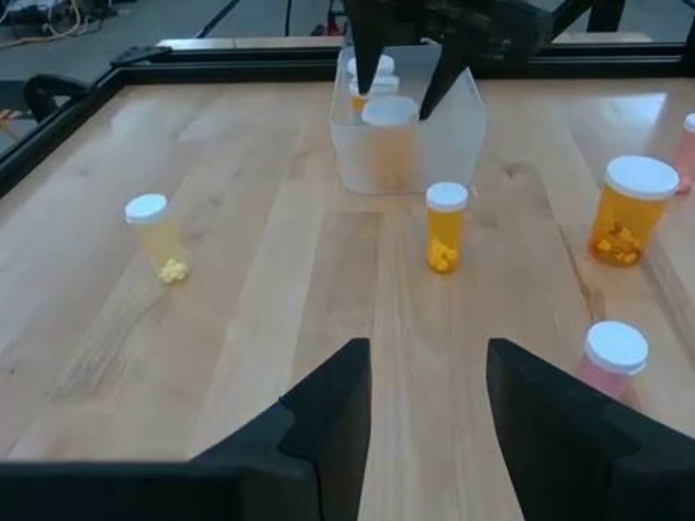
L/R offset to the small pinkish white-capped pill bottle at 617,347 from the tips, in meters? Tell me briefly.

Around 0.093 metres to the right.

For this image, determine the depth of the small pinkish white-capped pill bottle at 617,347. [meters] Answer in a sentence.

It's 0.220 metres away.

